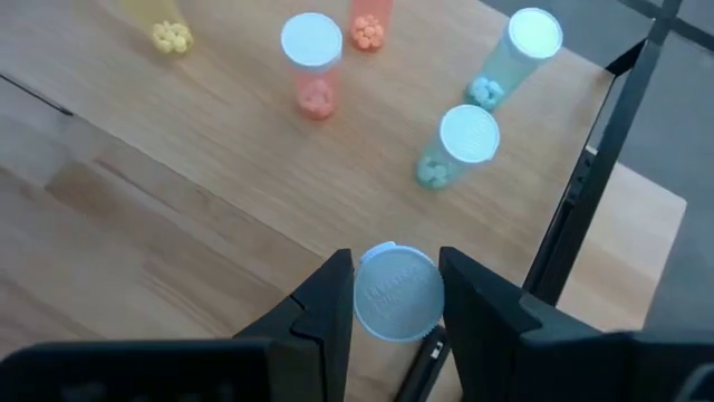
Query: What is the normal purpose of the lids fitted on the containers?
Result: The lids are normally used to close the containers and keep their contents inside.
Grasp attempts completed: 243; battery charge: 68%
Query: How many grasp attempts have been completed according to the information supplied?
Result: A total of 243 grasp attempts have been completed.
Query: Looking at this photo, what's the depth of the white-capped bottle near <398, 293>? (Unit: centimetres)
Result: 10.2
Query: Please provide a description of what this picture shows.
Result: The picture shows a black gripper positioned around a container with a pale blue lid, with several translucent coloured containers holding small pieces standing on a wooden surface beyond it.
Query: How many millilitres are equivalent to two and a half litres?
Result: Two and a half litres are equivalent to 2,500 millilitres.
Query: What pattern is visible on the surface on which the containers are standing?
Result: The surface displays a wood-grain pattern.
